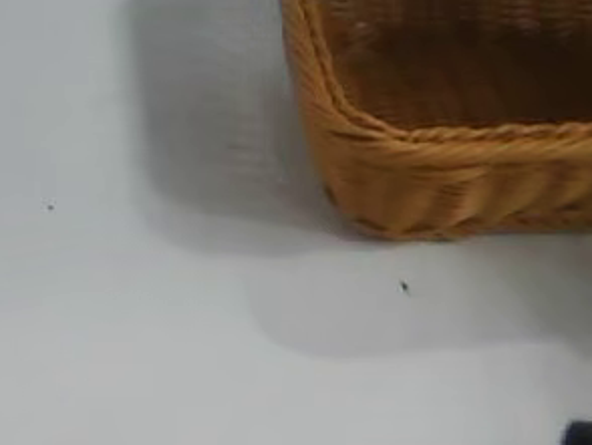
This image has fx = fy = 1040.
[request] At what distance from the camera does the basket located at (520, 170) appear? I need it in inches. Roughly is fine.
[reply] 17 in
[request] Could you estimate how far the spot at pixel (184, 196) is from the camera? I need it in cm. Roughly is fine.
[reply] 49 cm
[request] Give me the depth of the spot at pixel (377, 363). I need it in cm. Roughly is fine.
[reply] 44 cm
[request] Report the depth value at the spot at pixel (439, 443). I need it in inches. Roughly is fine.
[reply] 16 in
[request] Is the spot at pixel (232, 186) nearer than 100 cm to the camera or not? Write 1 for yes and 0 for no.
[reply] 1
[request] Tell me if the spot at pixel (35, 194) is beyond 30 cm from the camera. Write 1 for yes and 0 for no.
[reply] 1
